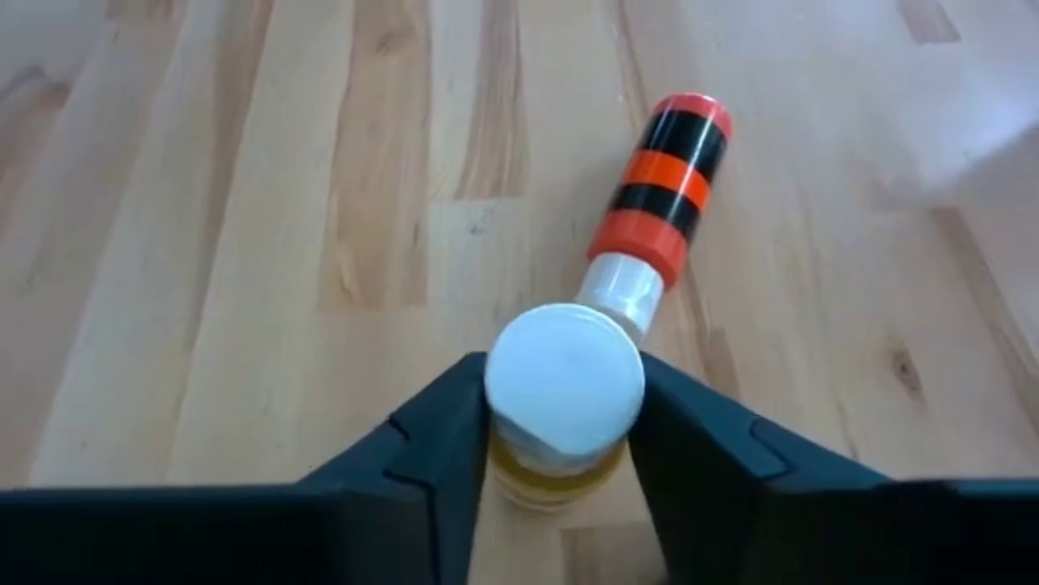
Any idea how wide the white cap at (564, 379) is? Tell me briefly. The width across the white cap at (564, 379) works out to 2.9 centimeters.
